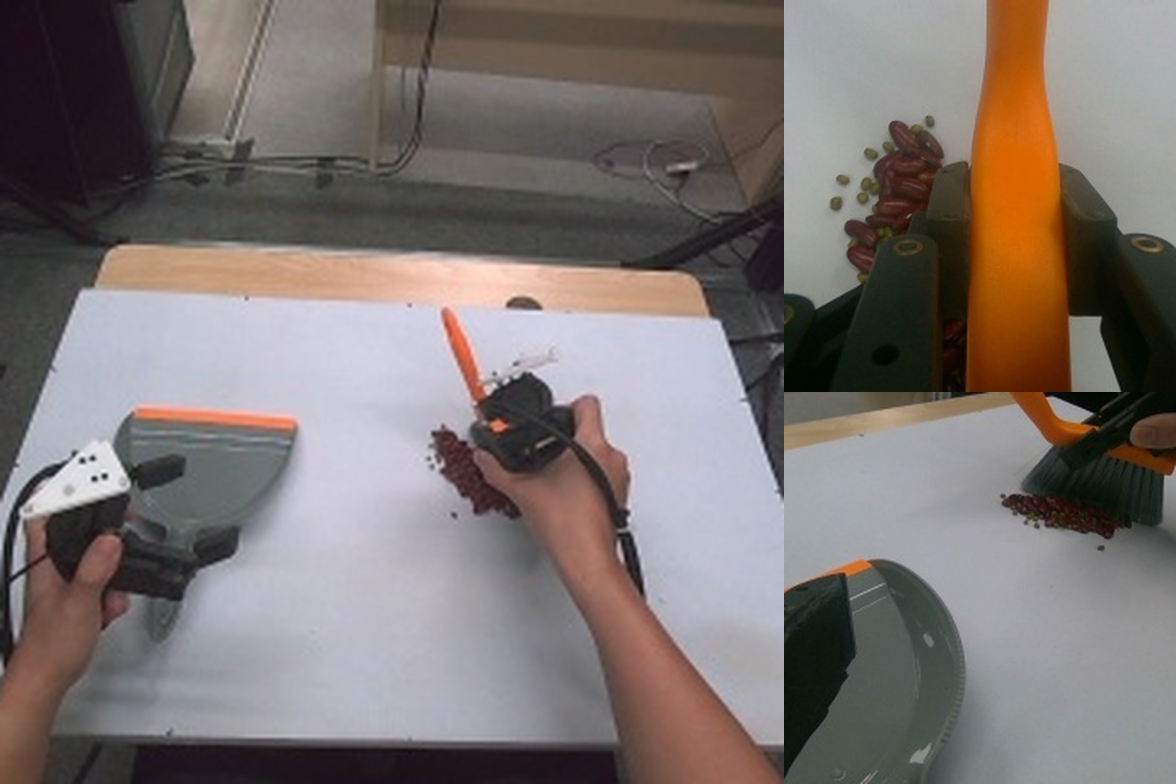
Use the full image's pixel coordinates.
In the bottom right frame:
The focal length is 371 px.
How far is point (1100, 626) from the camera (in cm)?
25.4
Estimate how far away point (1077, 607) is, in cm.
26.5
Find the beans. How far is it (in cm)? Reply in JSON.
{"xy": [1060, 512], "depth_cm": 35.5}
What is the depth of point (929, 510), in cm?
32.4
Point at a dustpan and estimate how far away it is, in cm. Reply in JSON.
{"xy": [890, 657], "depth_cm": 20.7}
